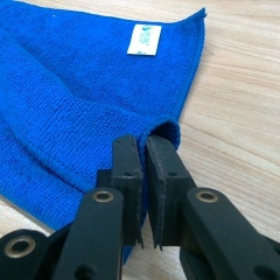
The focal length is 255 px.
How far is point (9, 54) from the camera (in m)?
0.178
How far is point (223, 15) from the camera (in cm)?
19.8
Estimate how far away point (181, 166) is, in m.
0.081
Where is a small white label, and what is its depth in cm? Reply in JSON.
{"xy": [145, 40], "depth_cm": 18.5}
